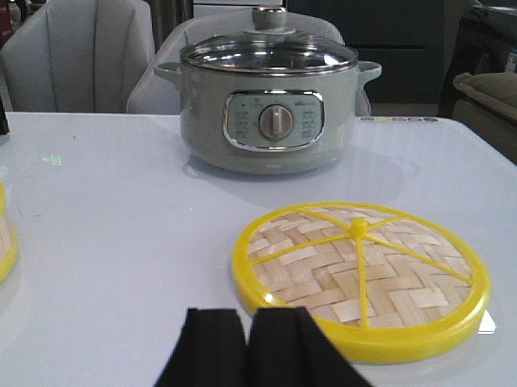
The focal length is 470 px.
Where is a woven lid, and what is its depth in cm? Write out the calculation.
Position in the image: (395, 289)
Opposite edges: (242, 233), (478, 324)
Apparent size = √((478 − 242)² + (324 − 233)²) = 253 px
Physical size ≈ 21.1 cm
Depth = focal length × physical size ÷ apparent size = 470 × 21.1 ÷ 253 = 39.2 cm
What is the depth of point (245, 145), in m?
0.565
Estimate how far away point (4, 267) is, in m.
0.414
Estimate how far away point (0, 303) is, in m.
0.391
